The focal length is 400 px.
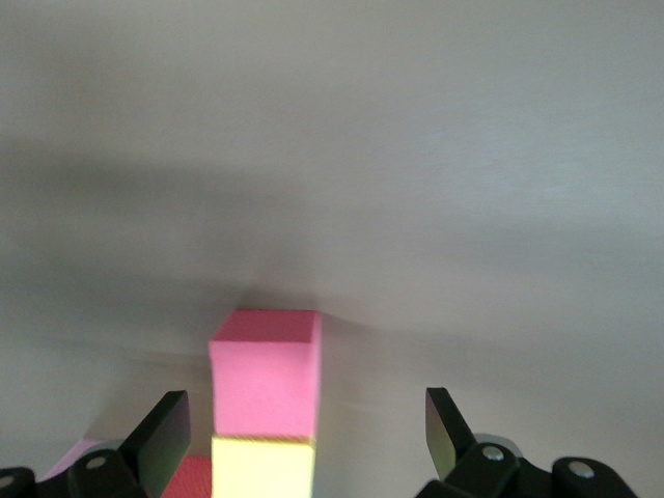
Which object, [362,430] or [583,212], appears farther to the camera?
[362,430]

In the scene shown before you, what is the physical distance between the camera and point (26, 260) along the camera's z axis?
11.06 inches

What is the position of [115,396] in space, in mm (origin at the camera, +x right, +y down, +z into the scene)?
(-165, 110, 300)

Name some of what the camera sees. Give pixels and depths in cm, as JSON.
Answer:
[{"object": "yellow block", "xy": [261, 468], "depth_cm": 23.9}]

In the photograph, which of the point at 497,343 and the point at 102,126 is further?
the point at 497,343

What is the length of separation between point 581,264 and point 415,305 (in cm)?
11.8

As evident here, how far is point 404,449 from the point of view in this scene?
12.00 inches

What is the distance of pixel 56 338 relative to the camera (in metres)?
0.292

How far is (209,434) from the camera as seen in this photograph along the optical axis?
0.304m

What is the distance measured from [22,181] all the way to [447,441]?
307 millimetres

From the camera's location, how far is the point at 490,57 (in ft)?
0.827

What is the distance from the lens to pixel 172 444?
0.132 meters

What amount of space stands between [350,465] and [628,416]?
21.2 cm

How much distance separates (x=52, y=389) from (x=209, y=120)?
23.3 cm

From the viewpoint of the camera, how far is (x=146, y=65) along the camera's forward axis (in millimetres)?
256

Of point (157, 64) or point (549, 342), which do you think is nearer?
point (157, 64)

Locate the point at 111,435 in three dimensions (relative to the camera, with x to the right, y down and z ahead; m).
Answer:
(-0.172, 0.142, 0.306)

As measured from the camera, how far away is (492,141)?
262mm
